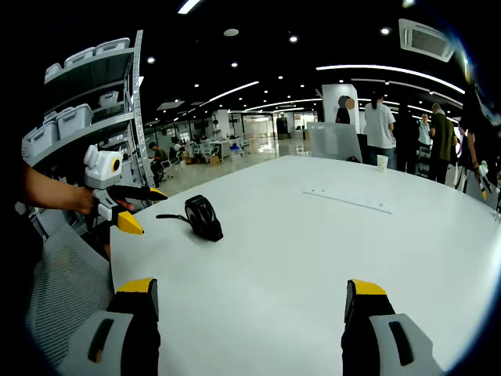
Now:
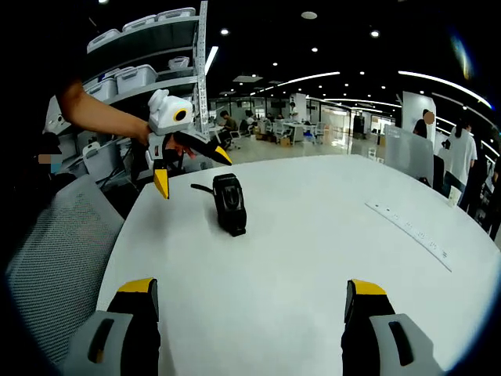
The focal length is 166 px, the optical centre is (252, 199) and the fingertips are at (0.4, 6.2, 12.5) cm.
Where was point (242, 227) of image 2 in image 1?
[220, 232]
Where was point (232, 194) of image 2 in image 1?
[207, 209]
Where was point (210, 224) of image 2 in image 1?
[191, 238]
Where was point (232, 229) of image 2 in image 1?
[213, 236]
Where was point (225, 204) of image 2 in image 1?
[203, 218]
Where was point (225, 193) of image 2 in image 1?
[201, 210]
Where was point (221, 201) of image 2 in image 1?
[199, 217]
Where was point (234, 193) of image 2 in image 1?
[208, 208]
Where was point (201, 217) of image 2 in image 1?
[181, 237]
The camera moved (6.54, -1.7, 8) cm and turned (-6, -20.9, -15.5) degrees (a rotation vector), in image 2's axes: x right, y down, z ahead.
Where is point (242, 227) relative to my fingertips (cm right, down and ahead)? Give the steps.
Same point in image 1: (220, 232)
Lens distortion: small
With the camera's turn undone = (220, 232) rotated by (6, 20.9, 15.5) degrees = (275, 213)
Shift in x = 275 − 242 = 33 px
Pixels from centre = 275 − 252 = 23 px
Depth = (focal length × move right − pixels from centre × move ahead) ÷ shift = (166 × 6.54 − 23 × 8) ÷ 33 = (1085.64 − 184) ÷ 33 = 901.64 ÷ 33 = 27.3 cm
Right of the camera = (x − centre x) × depth ÷ focal length = (242 − 252) × 27.3 ÷ 166 = -1.6 cm
Down from the camera = (y − centre y) × depth ÷ focal length = (227 − 199) × 27.3 ÷ 166 = 4.6 cm
From the fingertips = (right, down, depth) − fingertips = (-1.6, 4.6, 27.3) − (0.4, 6.2, 12.5) = (-2.0, -1.6, 14.8) cm
Would closing now pinch that exact spot? no
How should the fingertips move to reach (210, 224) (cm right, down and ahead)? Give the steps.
Same point in image 1: (191, 238)
Lens distortion: too large to triangulate
Estimated depth ≈ 30.7 cm
Right of the camera ≈ -8.0 cm
Down from the camera ≈ 4.7 cm
From the fingertips = (right, down, depth) − fingertips = (-8.0, 4.7, 30.7) − (0.4, 6.2, 12.5) = (-8.4, -1.5, 18.2) cm
Would closing now pinch that exact spot? no
